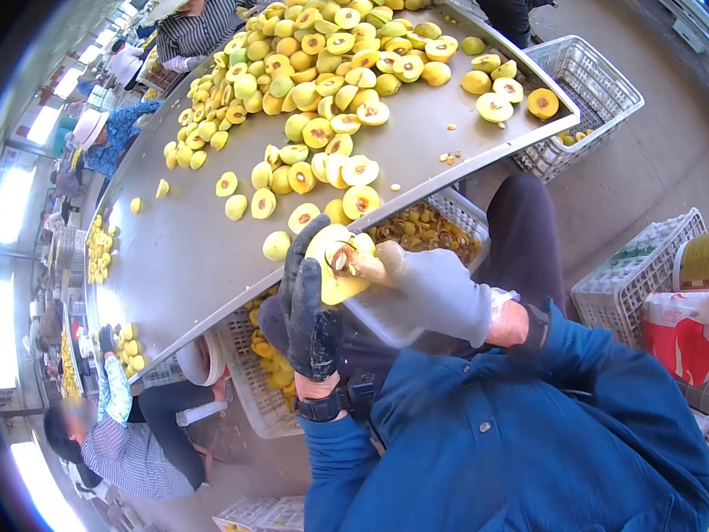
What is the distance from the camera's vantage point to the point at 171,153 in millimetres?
760

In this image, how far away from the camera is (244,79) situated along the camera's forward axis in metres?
0.573

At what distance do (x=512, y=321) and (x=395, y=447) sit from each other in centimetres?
19.2

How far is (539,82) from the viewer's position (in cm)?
37.0

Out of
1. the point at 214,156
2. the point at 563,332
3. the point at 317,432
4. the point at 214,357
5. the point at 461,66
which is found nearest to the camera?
the point at 563,332

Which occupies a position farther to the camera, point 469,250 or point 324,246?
point 469,250

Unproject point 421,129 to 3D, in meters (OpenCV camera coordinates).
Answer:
(0.126, -0.272, 0.481)

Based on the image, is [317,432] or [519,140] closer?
[317,432]

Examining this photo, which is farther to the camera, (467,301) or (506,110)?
(506,110)

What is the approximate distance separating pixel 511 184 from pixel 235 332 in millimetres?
888

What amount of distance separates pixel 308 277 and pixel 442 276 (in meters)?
0.121

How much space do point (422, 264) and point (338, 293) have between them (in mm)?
86

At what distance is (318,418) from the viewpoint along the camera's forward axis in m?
0.286

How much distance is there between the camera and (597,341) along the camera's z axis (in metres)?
0.203

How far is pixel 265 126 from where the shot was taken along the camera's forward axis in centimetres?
64.0

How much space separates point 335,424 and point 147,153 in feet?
4.266

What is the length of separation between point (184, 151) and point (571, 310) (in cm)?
133.0

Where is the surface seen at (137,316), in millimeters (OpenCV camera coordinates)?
(-854, 183, 800)

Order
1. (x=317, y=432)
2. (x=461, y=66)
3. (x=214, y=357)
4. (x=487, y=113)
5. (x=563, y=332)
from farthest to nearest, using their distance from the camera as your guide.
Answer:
(x=214, y=357) → (x=461, y=66) → (x=487, y=113) → (x=317, y=432) → (x=563, y=332)

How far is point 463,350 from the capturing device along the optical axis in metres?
0.415

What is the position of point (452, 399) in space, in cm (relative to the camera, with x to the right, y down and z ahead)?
(11.5, 16.2, 28.6)

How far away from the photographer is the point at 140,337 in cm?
79.5

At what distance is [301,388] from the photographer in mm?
283
